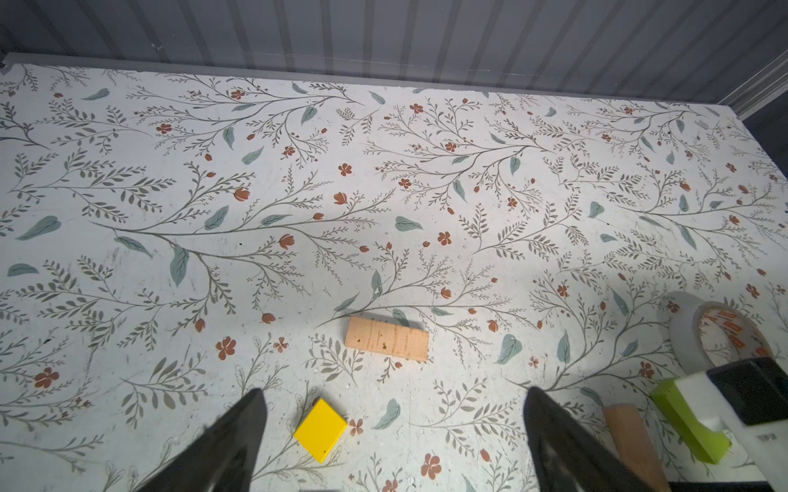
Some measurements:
Input: Of the two, the yellow cube seen at (320, 429) and the tan bar seen at (387, 345), which is closest to the camera?
1) the yellow cube
2) the tan bar
Output: 1
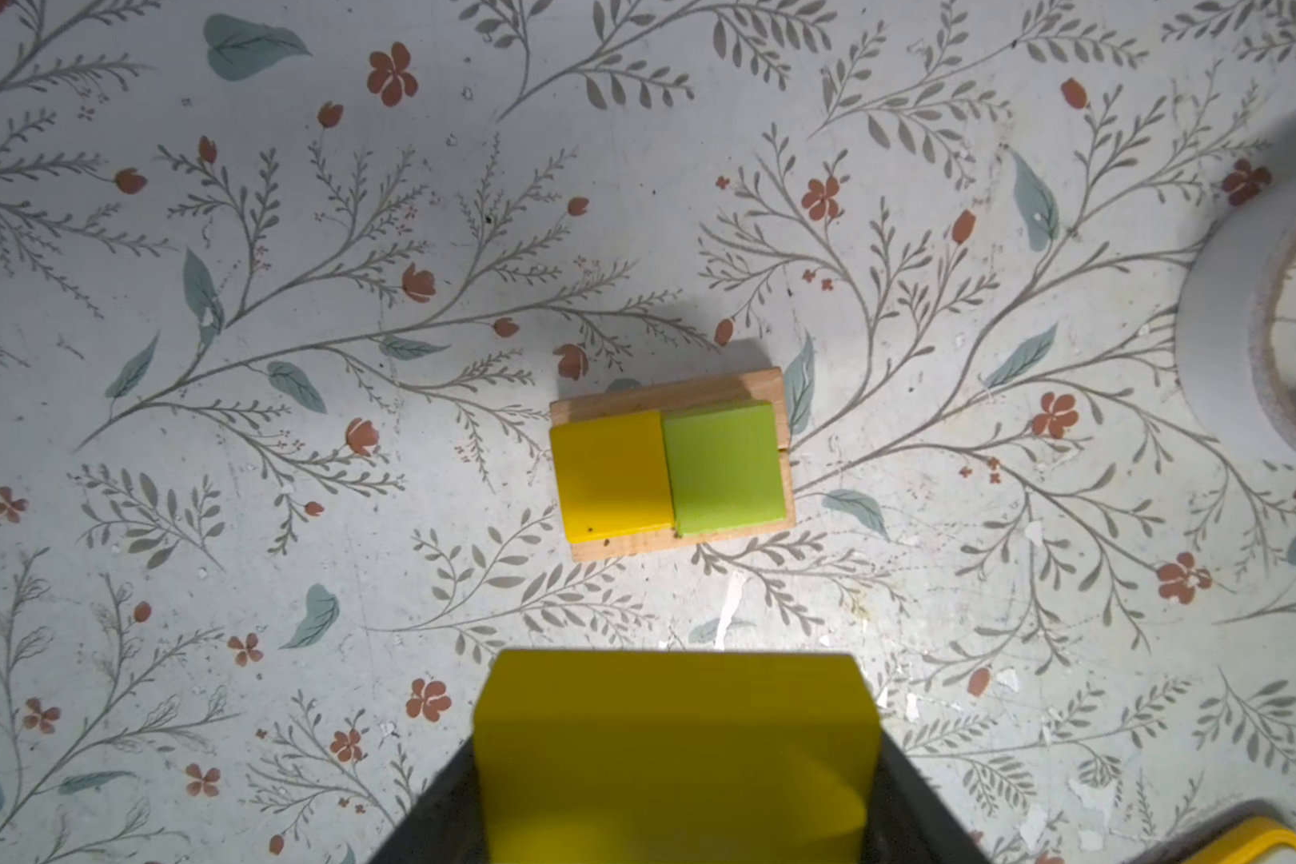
Input: Of the two, the bench seen at (239, 463) and the green cube seen at (724, 467), which is closest to the camera?
1) the bench
2) the green cube
Output: 2
